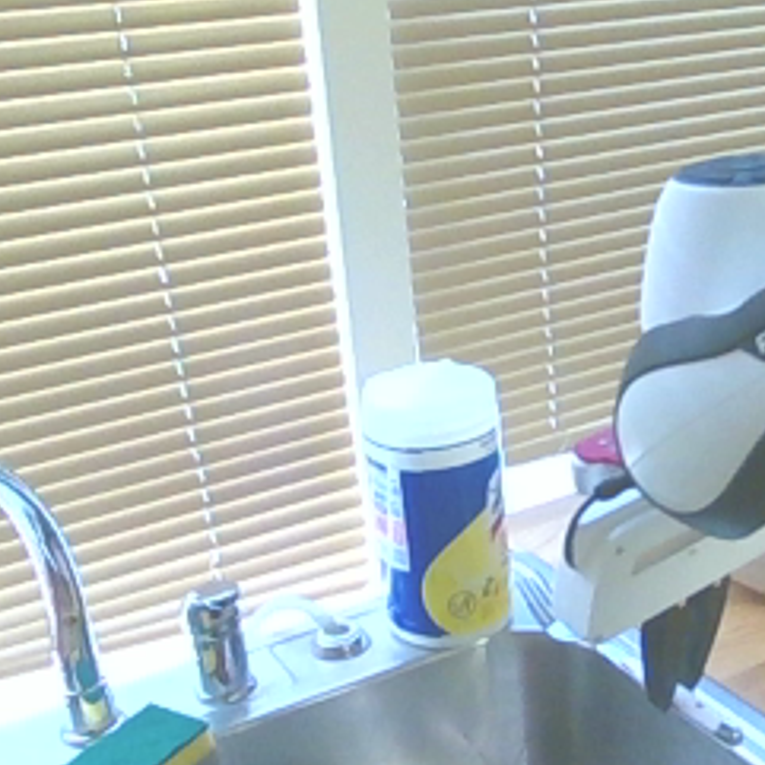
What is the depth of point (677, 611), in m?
0.75
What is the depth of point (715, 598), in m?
0.78
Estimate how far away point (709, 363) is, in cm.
52.0
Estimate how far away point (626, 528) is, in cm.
67.6
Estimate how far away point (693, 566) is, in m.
0.73
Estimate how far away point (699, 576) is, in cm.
73.9
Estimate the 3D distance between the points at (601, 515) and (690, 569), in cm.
8.4
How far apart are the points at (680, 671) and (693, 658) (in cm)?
1.2
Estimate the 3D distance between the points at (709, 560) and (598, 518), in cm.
9.7
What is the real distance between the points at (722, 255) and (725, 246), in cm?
0.5
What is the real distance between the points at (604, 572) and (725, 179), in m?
0.22
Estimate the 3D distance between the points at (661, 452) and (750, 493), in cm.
4.3
